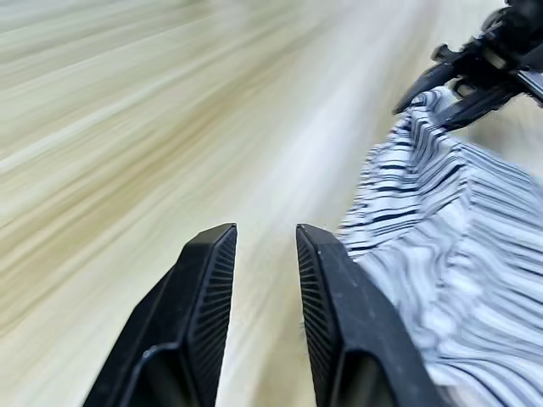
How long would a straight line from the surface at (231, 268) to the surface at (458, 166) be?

22 centimetres

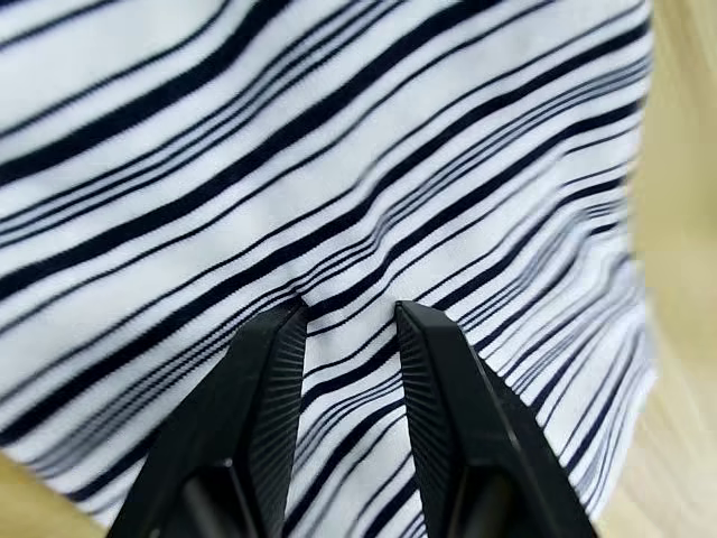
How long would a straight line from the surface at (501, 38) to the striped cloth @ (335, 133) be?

6 centimetres

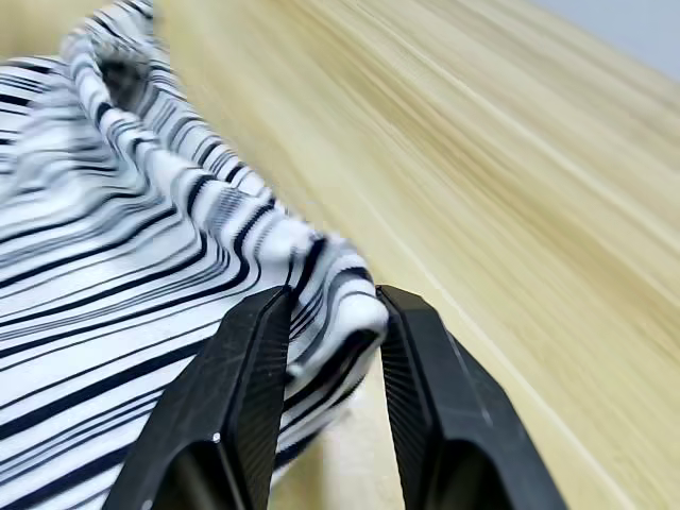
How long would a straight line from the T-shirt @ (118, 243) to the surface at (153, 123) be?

10 centimetres

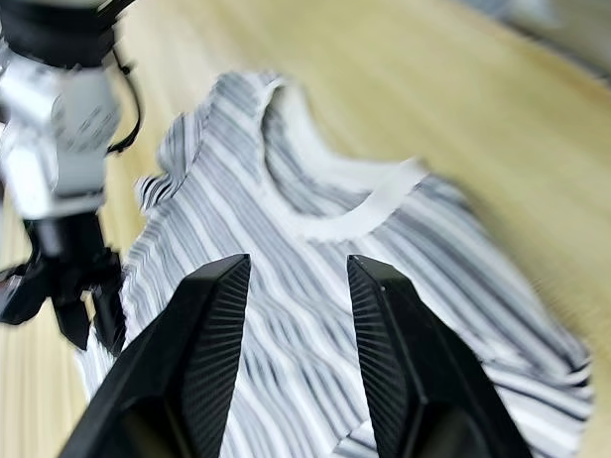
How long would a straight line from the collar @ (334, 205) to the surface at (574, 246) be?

13 centimetres

